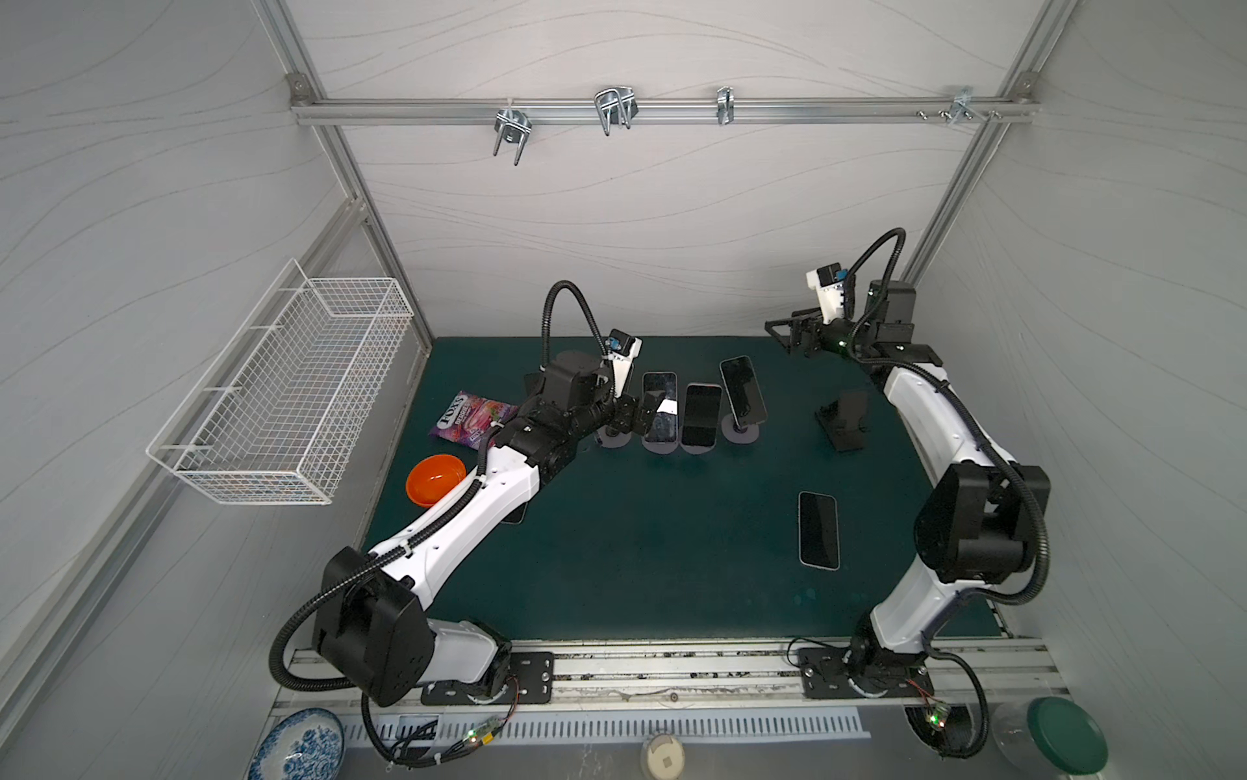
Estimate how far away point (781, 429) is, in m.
1.069
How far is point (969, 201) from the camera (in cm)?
95.7
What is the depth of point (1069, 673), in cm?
76.1
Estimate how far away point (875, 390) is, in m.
0.670
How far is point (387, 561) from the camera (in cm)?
42.8
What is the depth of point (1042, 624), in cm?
80.1
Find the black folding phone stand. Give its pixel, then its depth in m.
(543, 382), 0.591 m
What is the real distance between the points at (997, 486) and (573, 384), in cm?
48.5
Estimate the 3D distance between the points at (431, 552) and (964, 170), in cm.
111.2
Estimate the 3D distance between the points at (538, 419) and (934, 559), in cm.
48.3
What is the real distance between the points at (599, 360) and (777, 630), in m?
0.556
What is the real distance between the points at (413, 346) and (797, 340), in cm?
96.7
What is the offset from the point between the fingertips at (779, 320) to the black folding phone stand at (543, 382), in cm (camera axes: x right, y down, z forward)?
-37.8, 11.5, -27.9
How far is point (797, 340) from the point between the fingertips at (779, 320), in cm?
9.6
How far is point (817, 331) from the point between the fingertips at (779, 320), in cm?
10.5
